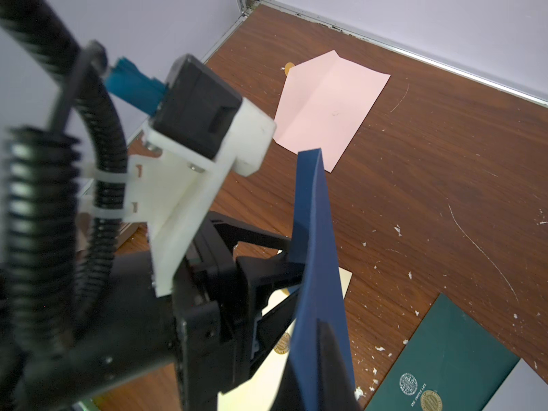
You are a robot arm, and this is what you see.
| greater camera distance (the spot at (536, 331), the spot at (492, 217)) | The spot at (492, 217). |
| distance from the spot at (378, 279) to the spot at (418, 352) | 0.096 meters. |
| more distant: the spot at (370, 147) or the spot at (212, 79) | The spot at (370, 147). |
